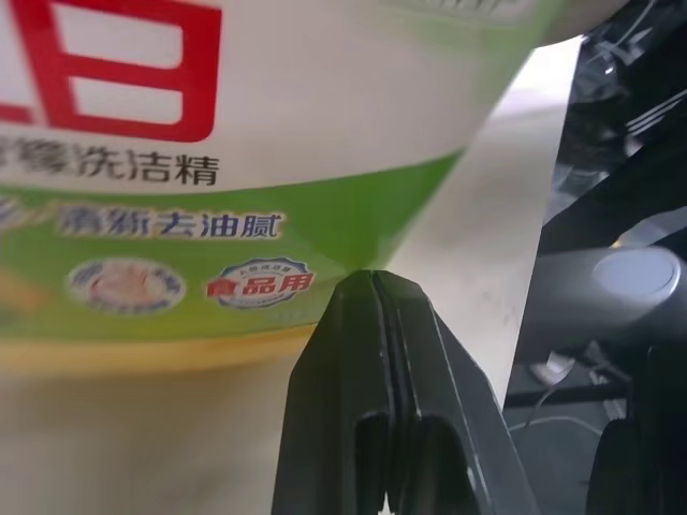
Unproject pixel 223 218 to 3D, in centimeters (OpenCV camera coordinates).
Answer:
(-2.0, -0.7, 7.0)

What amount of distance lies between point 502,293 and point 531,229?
0.053 m

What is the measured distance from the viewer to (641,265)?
326mm

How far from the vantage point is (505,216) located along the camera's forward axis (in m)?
0.216

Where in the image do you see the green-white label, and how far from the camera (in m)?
(215, 214), 0.069 m

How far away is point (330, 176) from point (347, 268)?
0.026m

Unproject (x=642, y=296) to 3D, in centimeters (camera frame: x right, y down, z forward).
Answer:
(22.9, 2.9, 32.0)

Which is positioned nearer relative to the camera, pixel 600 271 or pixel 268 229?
pixel 268 229

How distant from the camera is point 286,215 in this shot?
0.073 metres

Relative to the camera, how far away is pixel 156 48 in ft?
0.197

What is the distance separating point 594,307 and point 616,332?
32 mm

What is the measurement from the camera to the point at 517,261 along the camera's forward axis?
0.200 metres

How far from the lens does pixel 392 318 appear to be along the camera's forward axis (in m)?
0.071

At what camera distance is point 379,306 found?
0.073 m

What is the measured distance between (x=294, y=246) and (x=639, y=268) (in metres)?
0.343

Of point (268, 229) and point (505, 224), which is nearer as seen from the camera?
point (268, 229)

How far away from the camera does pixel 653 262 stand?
32.6 cm

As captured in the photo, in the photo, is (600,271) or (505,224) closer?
(505,224)
